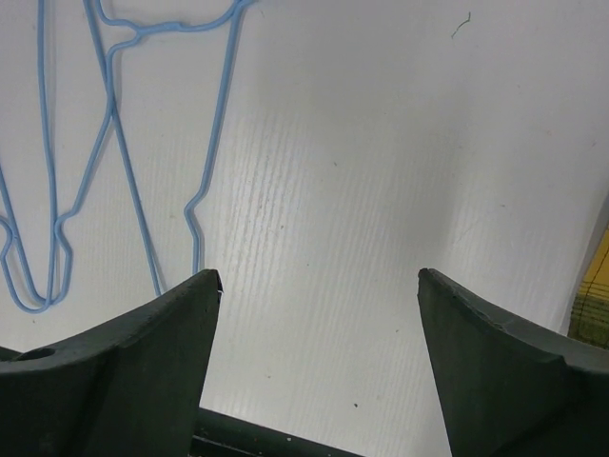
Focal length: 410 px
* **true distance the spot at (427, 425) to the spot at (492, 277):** 4.7 in
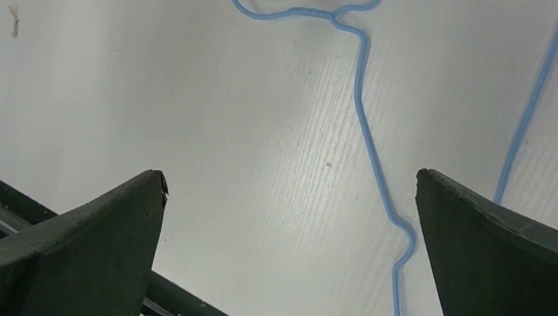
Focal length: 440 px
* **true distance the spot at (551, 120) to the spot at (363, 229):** 5.4 in
